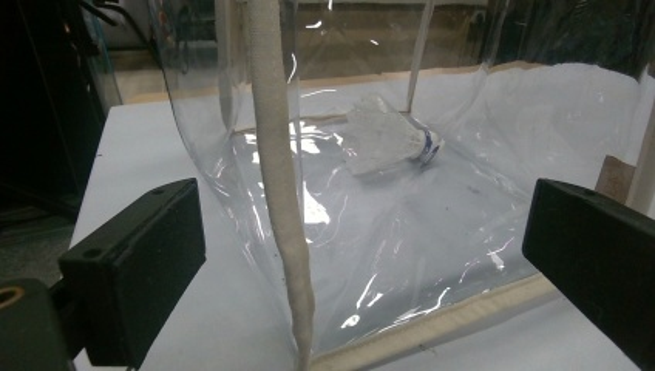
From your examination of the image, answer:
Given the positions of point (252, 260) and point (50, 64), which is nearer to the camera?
point (252, 260)

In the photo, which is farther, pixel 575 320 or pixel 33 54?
pixel 33 54

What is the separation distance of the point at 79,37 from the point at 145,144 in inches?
50.82

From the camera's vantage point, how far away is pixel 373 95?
432 millimetres

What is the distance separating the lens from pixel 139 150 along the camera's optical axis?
11.48 inches

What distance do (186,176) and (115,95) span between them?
1.777 metres

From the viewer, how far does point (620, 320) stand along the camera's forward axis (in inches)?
2.77

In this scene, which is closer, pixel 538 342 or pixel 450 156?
pixel 538 342

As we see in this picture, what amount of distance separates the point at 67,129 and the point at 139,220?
4.917 ft

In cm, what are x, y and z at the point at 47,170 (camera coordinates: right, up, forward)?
(-104.0, 5.6, 123.2)

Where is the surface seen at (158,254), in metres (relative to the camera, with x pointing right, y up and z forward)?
(-0.036, -0.015, 0.071)

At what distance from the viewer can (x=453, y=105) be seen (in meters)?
0.432

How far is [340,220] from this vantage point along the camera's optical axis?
0.224 metres

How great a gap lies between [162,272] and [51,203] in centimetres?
140.6

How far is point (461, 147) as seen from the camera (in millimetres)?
327

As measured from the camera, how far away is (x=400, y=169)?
0.934ft

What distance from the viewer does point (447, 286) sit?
0.182 metres
